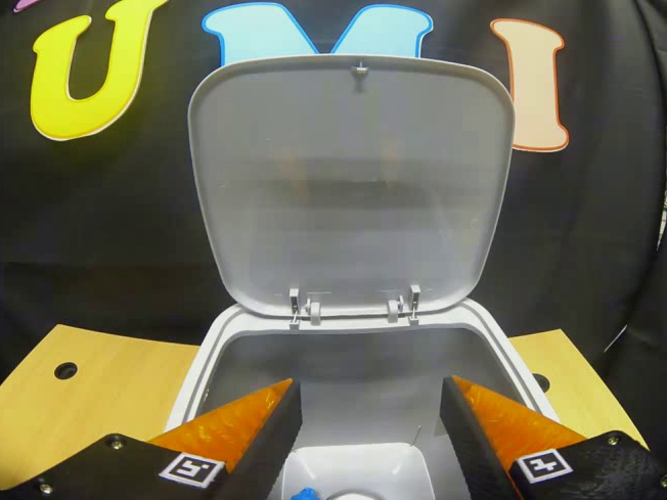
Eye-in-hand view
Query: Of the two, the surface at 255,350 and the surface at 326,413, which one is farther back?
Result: the surface at 326,413
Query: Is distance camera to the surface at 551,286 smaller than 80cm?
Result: yes
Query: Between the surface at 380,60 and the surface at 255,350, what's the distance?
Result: approx. 22.1cm
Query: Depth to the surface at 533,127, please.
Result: approx. 40.4cm
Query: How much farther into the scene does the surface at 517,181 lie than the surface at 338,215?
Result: approx. 25.5cm
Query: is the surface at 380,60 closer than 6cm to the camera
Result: no
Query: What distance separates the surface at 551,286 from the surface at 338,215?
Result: approx. 54.2cm
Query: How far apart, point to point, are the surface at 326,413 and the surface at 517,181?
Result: approx. 45.4cm
